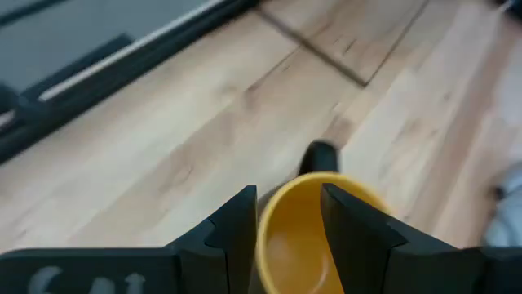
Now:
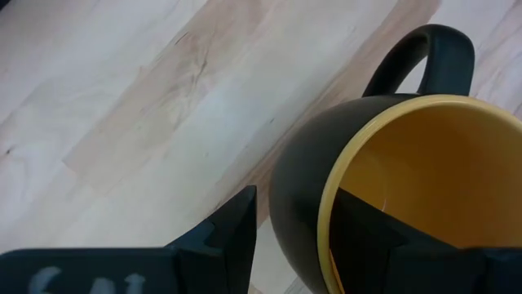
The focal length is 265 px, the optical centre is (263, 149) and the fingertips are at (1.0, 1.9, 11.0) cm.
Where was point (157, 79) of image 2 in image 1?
[155, 178]
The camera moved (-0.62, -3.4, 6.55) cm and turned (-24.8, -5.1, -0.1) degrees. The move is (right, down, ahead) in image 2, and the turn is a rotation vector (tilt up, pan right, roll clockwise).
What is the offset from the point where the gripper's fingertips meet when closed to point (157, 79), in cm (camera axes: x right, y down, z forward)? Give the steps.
Match in image 1: (155, 178)
Lens distortion: small
Corrected for the turn = (155, 178) rotated by (24.8, 5.1, 0.1) degrees = (178, 61)
Shift in x = 178 - 157 = 21 px
Pixels from centre = 178 - 263 = -85 px
Depth = (focal length * move right - pixels from centre * move ahead) / shift = (265 * (-0.62) - (-85) * 6.55) / 21 = (-164.3 - (-556.75)) / 21 = 392.45 / 21 = 18.7 cm
Right of the camera = (x - centre x) * depth / focal length = (157 - 263) * 18.7 / 265 = -7.5 cm
Down from the camera = (y - centre y) * depth / focal length = (79 - 149) * 18.7 / 265 = -4.9 cm
From the fingertips = (right, down, depth) - fingertips = (-7.5, -4.9, 18.7) - (1.0, 1.9, 11.0) = (-8.5, -6.8, 7.7) cm
Is that point where the fingertips would close? no
